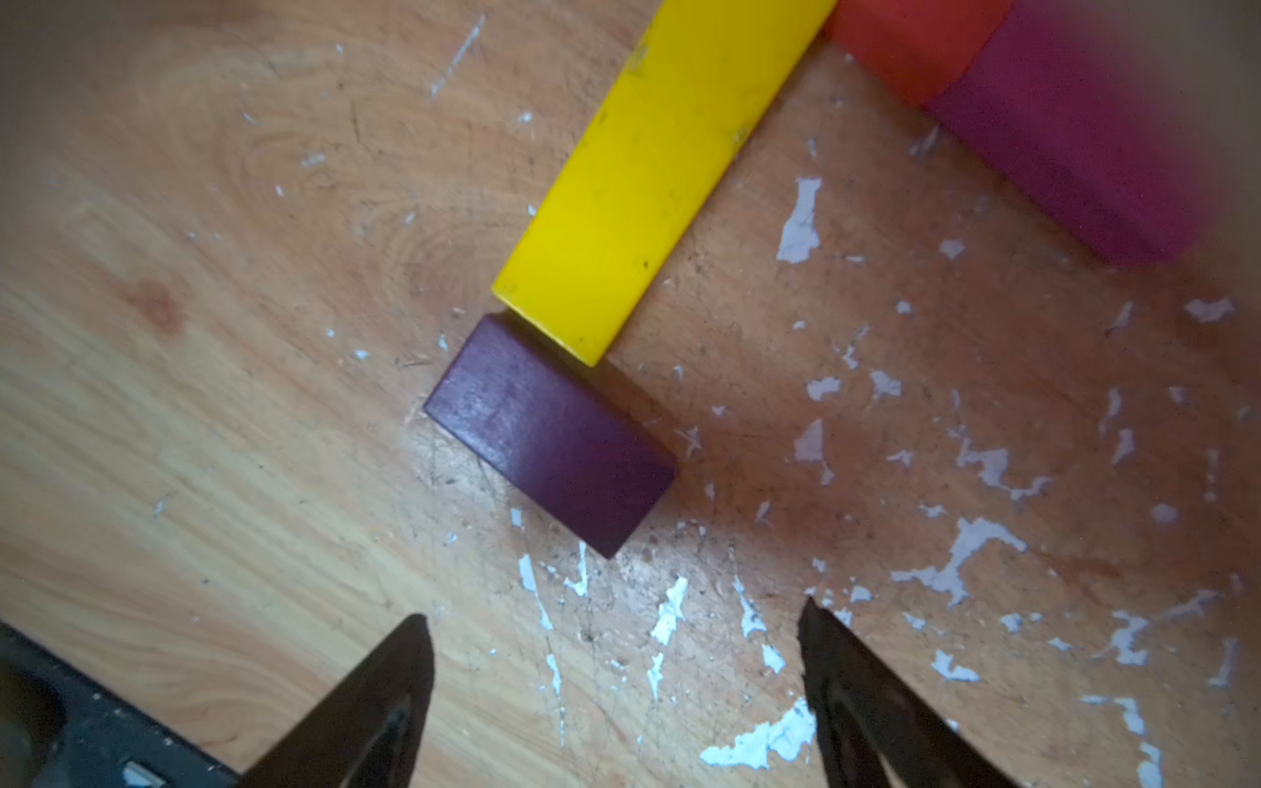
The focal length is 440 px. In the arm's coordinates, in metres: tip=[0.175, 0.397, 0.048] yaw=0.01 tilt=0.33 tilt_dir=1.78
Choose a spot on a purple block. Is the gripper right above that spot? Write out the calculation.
Purple block: at (552, 435)
Spot straight below the gripper: (628, 556)
Gap right in the picture ≈ -0.019 m
Gap up in the picture ≈ 0.037 m
Picture right, in the arm's axes = (cos(yaw), sin(yaw)) = (cos(0.01), sin(0.01)) = (1.000, 0.010)
Picture up, in the arm's axes = (-sin(yaw), cos(yaw)) = (-0.010, 1.000)
Move = gap right · picture right + gap up · picture up = -0.019 · (1.000, 0.010) + 0.037 · (-0.010, 1.000) = (-0.019, 0.037) m
Target = tip + move = (0.175, 0.397) + (-0.019, 0.037) = (0.156, 0.434) m
Length of the move = √((-0.019)² + 0.037²) = 0.042 m
Lined up (within 0.02 m)? 0.042 ≥ 0.02, so no
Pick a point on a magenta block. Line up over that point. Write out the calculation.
Magenta block: at (1080, 137)
Spot straight below the gripper: (628, 556)
Gap right in the picture ≈ 0.095 m
Gap up in the picture ≈ 0.100 m
Picture right, in the arm's axes = (cos(yaw), sin(yaw)) = (cos(0.01), sin(0.01)) = (1.000, 0.010)
Picture up, in the arm's axes = (-sin(yaw), cos(yaw)) = (-0.010, 1.000)
Move = gap right · picture right + gap up · picture up = 0.095 · (1.000, 0.010) + 0.100 · (-0.010, 1.000) = (0.094, 0.101) m
Target = tip + move = (0.175, 0.397) + (0.094, 0.101) = (0.269, 0.498) m
Length of the move = √(0.094² + 0.101²) = 0.138 m
Lined up already (within 0.02 m)? 0.138 ≥ 0.02, so no
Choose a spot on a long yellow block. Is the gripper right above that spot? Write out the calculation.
Long yellow block: at (647, 169)
Spot straight below the gripper: (628, 556)
Gap right in the picture ≈ 0.004 m
Gap up in the picture ≈ 0.095 m
Picture right, in the arm's axes = (cos(yaw), sin(yaw)) = (cos(0.01), sin(0.01)) = (1.000, 0.010)
Picture up, in the arm's axes = (-sin(yaw), cos(yaw)) = (-0.010, 1.000)
Move = gap right · picture right + gap up · picture up = 0.004 · (1.000, 0.010) + 0.095 · (-0.010, 1.000) = (0.003, 0.095) m
Target = tip + move = (0.175, 0.397) + (0.003, 0.095) = (0.178, 0.492) m
Length of the move = √(0.003² + 0.095²) = 0.095 m
Lined up (within 0.02 m)? 0.095 ≥ 0.02, so no
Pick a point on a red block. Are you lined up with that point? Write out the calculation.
Red block: at (908, 41)
Spot straight below the gripper: (628, 556)
Gap right in the picture ≈ 0.058 m
Gap up in the picture ≈ 0.118 m
Picture right, in the arm's axes = (cos(yaw), sin(yaw)) = (cos(0.01), sin(0.01)) = (1.000, 0.010)
Picture up, in the arm's axes = (-sin(yaw), cos(yaw)) = (-0.010, 1.000)
Move = gap right · picture right + gap up · picture up = 0.058 · (1.000, 0.010) + 0.118 · (-0.010, 1.000) = (0.057, 0.119) m
Target = tip + move = (0.175, 0.397) + (0.057, 0.119) = (0.232, 0.516) m
Length of the move = √(0.057² + 0.119²) = 0.132 m
Lined up (within 0.02 m)? 0.132 ≥ 0.02, so no
